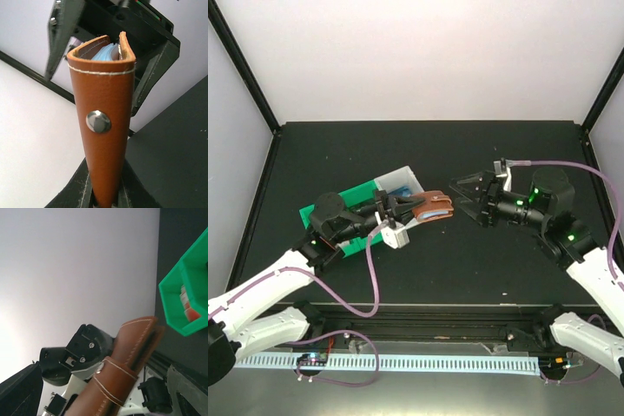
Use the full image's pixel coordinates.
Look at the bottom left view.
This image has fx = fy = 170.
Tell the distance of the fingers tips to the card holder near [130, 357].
3.2 cm
